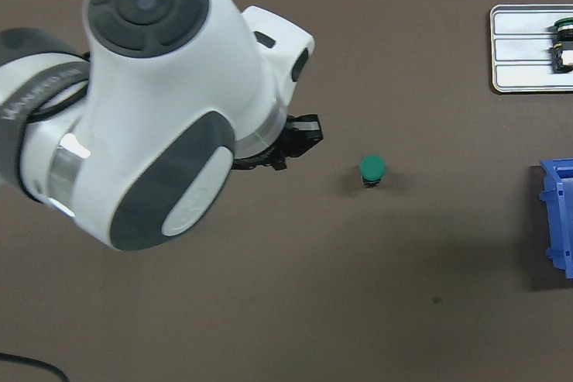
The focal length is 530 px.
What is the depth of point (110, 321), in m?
0.82
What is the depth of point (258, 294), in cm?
83.9
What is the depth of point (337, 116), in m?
0.87
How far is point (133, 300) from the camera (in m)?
0.84
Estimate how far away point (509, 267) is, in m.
0.84
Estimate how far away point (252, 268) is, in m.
0.84
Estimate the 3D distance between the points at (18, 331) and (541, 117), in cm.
89.5
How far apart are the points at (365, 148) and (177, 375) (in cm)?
46.0
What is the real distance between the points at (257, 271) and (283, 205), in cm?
11.2
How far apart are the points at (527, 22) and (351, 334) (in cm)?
58.5
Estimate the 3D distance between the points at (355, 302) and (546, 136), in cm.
41.0
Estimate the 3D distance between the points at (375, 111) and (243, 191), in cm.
24.9
